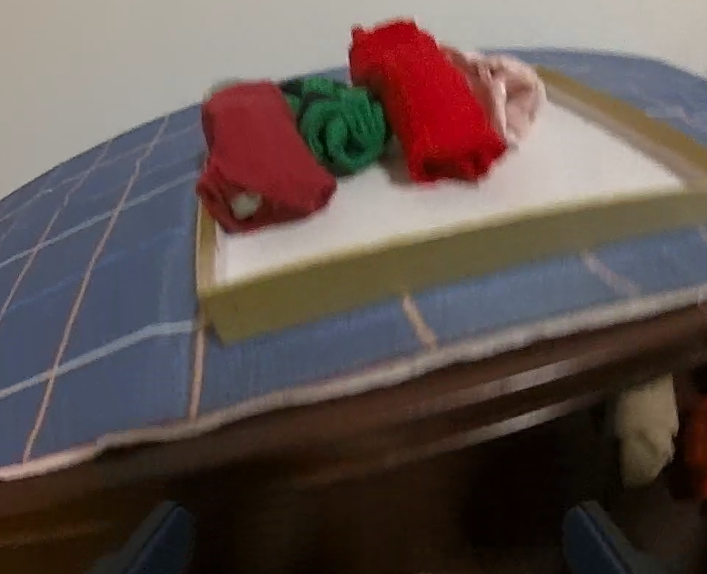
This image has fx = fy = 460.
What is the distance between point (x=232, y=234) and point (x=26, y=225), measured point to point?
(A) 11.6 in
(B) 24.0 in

A

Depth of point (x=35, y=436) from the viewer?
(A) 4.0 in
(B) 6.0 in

B

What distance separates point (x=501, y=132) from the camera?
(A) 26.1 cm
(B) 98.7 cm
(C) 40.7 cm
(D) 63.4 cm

A

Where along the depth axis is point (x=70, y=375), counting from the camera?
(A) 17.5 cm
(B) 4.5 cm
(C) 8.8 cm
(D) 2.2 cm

A

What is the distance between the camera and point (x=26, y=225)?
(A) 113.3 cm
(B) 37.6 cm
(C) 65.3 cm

B

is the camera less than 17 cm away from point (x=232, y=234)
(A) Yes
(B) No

B

